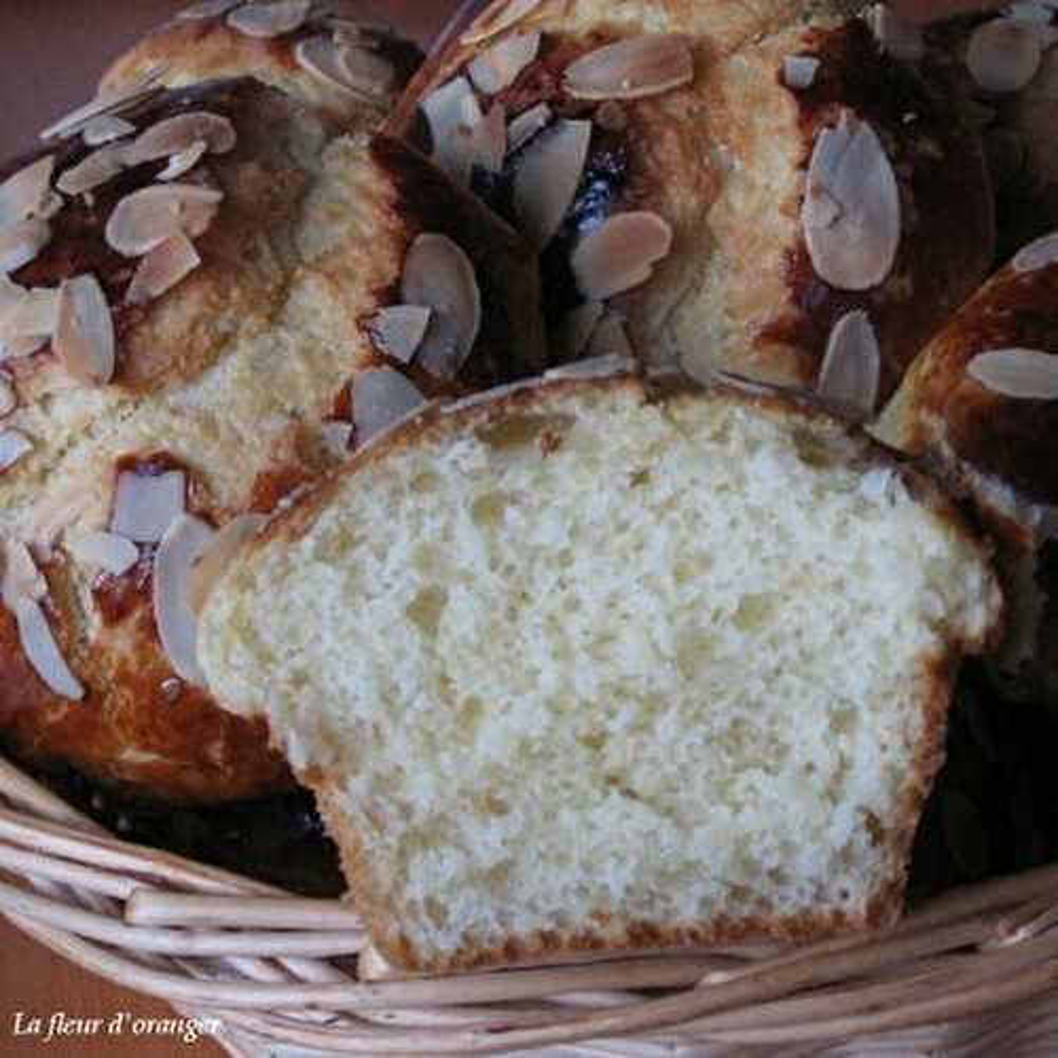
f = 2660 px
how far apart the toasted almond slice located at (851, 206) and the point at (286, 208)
approximately 6.7 cm

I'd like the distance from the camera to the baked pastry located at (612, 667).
approximately 27.5 cm

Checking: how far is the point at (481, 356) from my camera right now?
approximately 31.1 cm

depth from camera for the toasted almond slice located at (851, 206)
approximately 31.6 cm

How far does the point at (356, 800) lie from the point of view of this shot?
approximately 27.9 cm

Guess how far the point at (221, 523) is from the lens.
approximately 30.3 cm

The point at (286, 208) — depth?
approximately 31.7 cm

